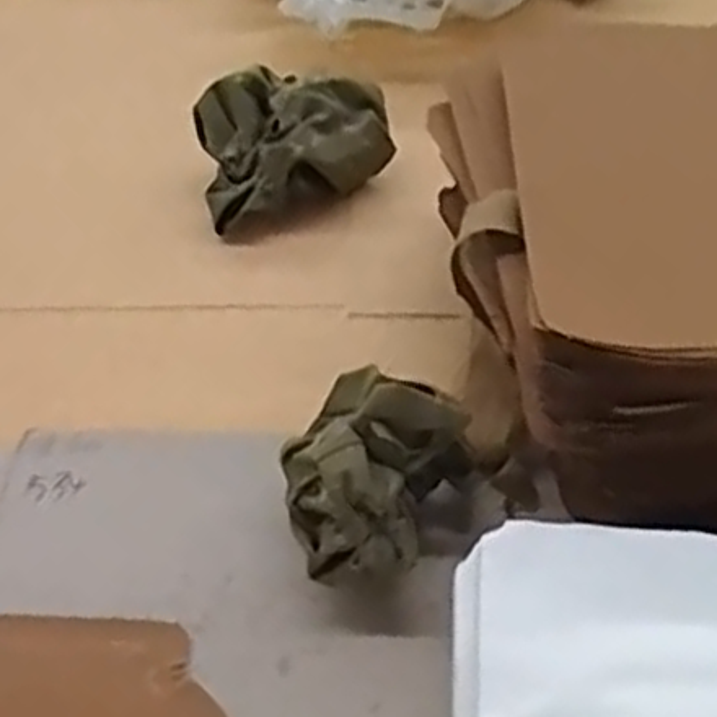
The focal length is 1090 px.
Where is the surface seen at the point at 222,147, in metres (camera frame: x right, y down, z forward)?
(-0.078, -0.121, 0.630)

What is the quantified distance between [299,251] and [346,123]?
0.263 feet

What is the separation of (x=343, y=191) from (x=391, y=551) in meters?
0.260

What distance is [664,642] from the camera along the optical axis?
38.0 cm

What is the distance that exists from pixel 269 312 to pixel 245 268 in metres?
0.037

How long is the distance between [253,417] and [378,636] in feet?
0.488

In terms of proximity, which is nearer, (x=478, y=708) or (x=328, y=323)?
(x=478, y=708)

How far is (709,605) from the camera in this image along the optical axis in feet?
1.268

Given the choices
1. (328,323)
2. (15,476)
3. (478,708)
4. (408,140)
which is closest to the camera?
(478,708)

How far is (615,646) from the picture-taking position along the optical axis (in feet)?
1.250

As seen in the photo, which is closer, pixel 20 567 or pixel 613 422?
pixel 613 422

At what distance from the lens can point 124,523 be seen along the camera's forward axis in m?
0.487

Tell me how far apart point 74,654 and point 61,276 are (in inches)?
13.85

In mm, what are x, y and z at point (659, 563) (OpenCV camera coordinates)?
(111, 76, 403)

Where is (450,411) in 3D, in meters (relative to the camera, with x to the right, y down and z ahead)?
(0.038, 0.022, 0.457)

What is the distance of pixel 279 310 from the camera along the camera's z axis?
58.2cm

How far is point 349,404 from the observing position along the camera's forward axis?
1.562 ft

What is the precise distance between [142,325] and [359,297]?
117mm

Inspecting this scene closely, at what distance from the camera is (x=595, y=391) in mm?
408

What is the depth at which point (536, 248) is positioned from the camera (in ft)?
1.487

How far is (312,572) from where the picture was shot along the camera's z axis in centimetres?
44.6

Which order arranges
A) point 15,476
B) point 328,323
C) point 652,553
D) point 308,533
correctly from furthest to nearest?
point 328,323 > point 15,476 > point 308,533 > point 652,553

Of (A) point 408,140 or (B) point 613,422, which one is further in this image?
(A) point 408,140
